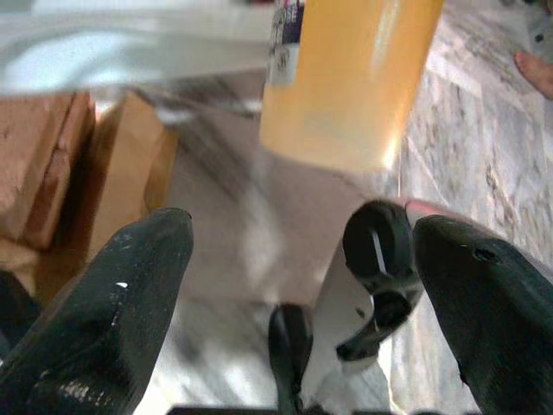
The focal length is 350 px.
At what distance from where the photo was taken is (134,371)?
6.5 cm

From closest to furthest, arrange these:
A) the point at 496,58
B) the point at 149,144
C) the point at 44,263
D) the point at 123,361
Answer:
the point at 123,361 < the point at 44,263 < the point at 149,144 < the point at 496,58

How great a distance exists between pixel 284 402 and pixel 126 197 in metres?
0.395

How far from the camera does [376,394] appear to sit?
25.56 inches

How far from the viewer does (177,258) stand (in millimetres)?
86

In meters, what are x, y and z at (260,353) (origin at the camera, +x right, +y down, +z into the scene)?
(-0.029, 0.240, 0.573)

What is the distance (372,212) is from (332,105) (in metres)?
0.193

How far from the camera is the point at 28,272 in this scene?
0.408m

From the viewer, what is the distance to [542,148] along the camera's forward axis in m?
1.193

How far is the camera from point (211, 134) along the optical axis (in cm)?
63.2

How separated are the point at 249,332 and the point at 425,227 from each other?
1.725 feet

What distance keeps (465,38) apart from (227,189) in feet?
3.282

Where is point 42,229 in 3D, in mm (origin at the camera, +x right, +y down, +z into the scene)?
(-241, 22, 355)

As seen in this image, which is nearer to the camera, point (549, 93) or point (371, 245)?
point (371, 245)

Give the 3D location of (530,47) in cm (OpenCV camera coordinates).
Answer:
(98.4, -62.5, 133.5)

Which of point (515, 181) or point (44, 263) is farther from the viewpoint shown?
point (515, 181)

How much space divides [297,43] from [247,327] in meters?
0.518

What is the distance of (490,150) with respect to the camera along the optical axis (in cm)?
103.7

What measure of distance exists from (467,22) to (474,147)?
0.472 m

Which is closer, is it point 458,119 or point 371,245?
point 371,245

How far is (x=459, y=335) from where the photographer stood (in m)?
0.078

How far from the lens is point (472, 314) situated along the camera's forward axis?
7.4 centimetres

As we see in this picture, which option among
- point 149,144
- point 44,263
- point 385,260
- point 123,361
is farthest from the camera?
point 149,144
